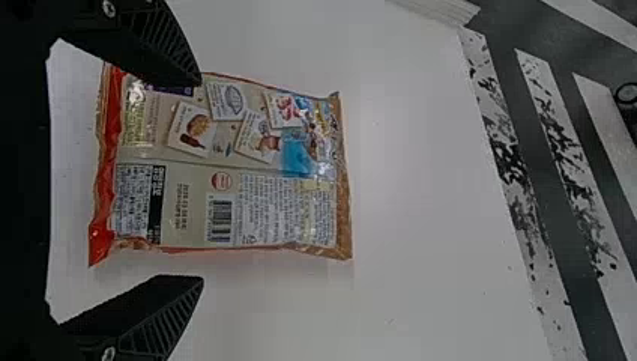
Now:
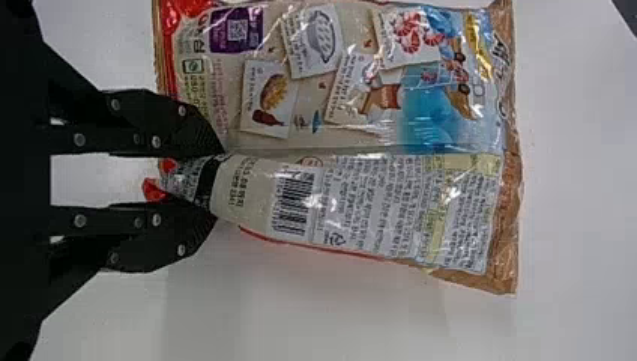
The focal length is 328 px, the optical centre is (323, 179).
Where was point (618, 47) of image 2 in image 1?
[457, 113]
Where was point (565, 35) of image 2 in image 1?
[425, 100]
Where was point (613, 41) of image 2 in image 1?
[455, 108]
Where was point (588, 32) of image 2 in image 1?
[440, 99]
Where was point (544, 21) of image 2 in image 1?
[413, 88]
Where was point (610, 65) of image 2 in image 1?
[450, 126]
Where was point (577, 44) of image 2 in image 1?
[432, 108]
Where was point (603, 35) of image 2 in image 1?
[449, 103]
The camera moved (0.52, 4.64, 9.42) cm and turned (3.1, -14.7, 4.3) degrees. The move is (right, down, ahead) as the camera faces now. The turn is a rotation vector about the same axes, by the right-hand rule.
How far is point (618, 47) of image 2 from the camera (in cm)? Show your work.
Match in image 1: (457, 113)
Lens distortion: small
Corrected for the turn = (457, 113) rotated by (-3.1, 14.7, -4.3) degrees = (561, 108)
Disparity in y = 108 − 47 = 61 px
Pixels from centre = 108 − 179 = -71 px
Depth = (focal length × move down − pixels from centre × move ahead) / disparity = (328 × 4.64 − (-71) × 9.42) / 61 = (1521.92 − (-668.82)) / 61 = 2190.74 / 61 = 35.9 cm
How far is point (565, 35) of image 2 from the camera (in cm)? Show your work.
Match in image 1: (425, 100)
Lens distortion: small
Corrected for the turn = (425, 100) rotated by (-3.1, 14.7, -4.3) degrees = (519, 99)
Disparity in y = 99 − 35 = 64 px
Pixels from centre = 99 − 179 = -80 px
Depth = (focal length × move down − pixels from centre × move ahead) / disparity = (328 × 4.64 − (-80) × 9.42) / 64 = (1521.92 − (-753.6)) / 64 = 2275.52 / 64 = 35.6 cm
